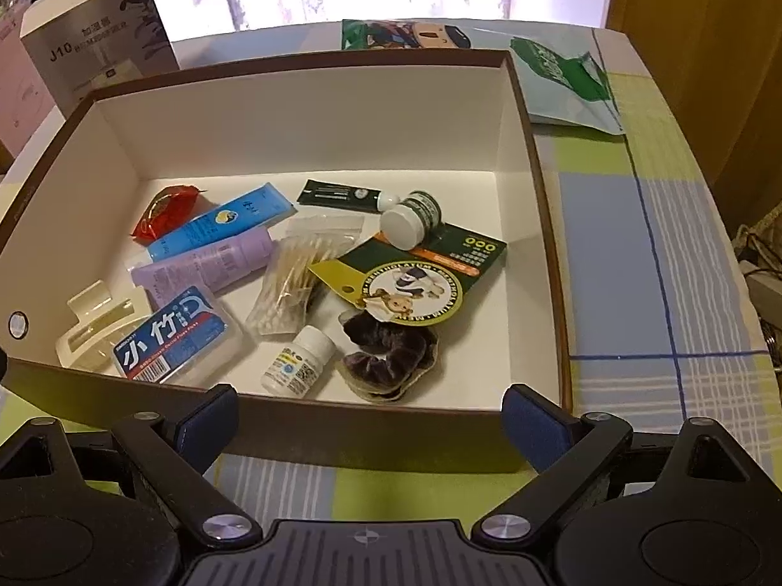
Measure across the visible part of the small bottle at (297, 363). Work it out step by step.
True span ≈ 2.8 cm
Endpoints: (280, 350), (318, 378)
Apparent span = √((318 − 280)² + (378 − 350)²) = 47 px
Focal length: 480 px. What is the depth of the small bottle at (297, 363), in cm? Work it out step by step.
Depth = focal length × true span ÷ apparent span = 480 × 2.8 ÷ 47 = 28.6 cm
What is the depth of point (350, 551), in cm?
5.2
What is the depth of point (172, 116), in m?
0.36
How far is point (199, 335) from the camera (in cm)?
29.1
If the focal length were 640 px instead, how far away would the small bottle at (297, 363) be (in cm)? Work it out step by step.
Depth = focal length × true span ÷ apparent span = 640 × 2.8 ÷ 47 = 38.1 cm
